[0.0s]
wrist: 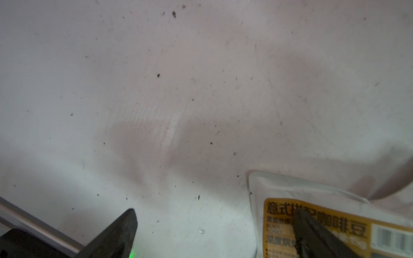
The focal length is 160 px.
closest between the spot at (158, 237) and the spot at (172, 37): the spot at (172, 37)
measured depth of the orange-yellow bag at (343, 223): 8.7 centimeters
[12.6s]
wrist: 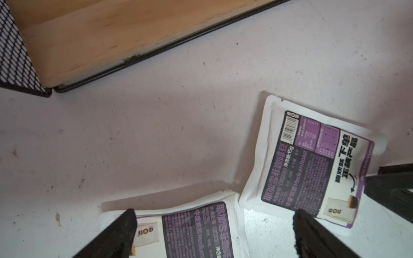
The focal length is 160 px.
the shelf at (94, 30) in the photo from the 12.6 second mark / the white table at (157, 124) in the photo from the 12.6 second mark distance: 8.4 centimeters
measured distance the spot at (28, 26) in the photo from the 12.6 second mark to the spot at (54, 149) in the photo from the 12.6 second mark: 9.2 centimeters
